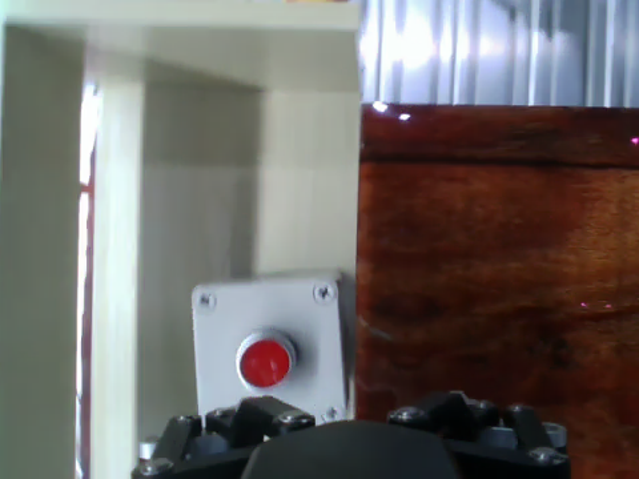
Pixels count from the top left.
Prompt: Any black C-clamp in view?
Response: nope

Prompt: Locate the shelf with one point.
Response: column 31, row 240

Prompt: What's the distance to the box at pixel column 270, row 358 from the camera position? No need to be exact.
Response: 0.28 m

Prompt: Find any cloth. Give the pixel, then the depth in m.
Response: cloth not visible

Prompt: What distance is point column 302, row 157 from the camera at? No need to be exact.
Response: 0.37 m

